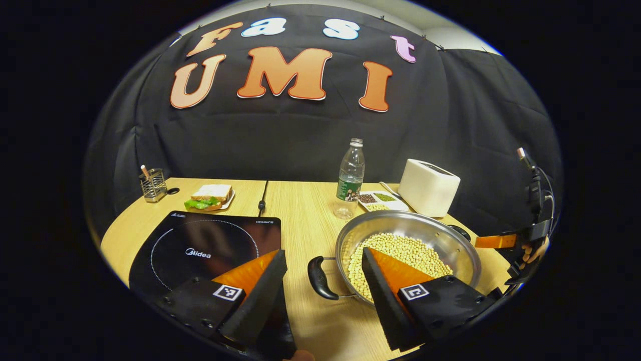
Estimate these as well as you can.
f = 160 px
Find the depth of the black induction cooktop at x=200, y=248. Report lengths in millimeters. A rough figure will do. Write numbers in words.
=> One hundred seventy-eight millimetres.
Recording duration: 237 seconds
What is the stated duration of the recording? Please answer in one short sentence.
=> The stated duration of the recording is 237 seconds.
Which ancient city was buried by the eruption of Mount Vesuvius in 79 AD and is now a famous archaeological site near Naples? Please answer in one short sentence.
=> The ancient city was Pompeii.
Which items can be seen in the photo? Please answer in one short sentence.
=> The photo shows a cooktop, a metal pan of pale yellow beans, a sandwich, a plastic bottle, a white boxy appliance, gripper fingers and large wall letters.
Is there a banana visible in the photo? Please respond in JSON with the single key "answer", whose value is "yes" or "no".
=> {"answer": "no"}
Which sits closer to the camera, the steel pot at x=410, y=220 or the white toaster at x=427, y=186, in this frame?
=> The steel pot.
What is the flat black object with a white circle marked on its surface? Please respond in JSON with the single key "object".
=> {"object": "induction cooktop"}
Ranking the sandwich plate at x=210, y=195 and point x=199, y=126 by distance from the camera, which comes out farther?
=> Point x=199, y=126.
